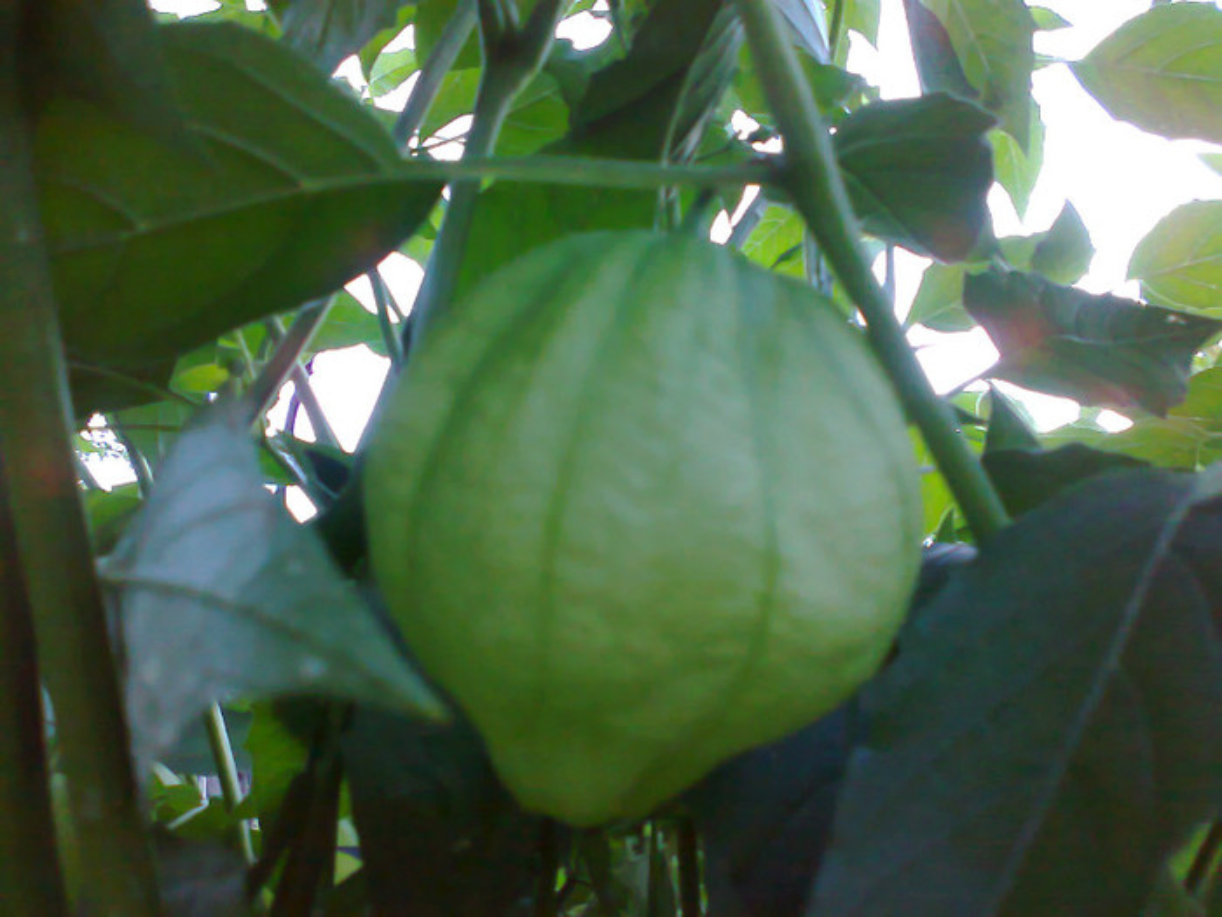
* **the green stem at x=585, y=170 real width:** 2 mm
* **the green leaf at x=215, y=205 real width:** 28 mm
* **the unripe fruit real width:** 42 mm
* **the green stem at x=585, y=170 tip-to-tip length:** 30 mm
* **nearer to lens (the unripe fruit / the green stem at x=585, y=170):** the unripe fruit
